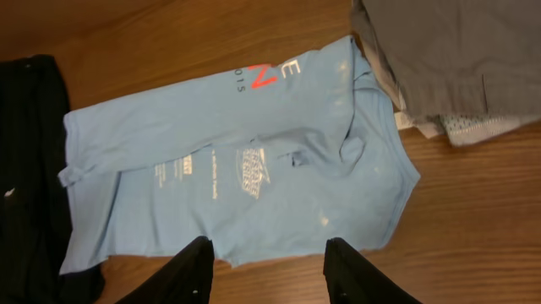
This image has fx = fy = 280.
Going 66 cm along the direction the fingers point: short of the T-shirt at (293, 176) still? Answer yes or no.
no
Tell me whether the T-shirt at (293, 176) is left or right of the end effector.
Confirmed: right.
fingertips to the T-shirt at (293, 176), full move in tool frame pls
Move the gripper 4.1 cm right, 16.2 cm down and 33.2 cm forward.
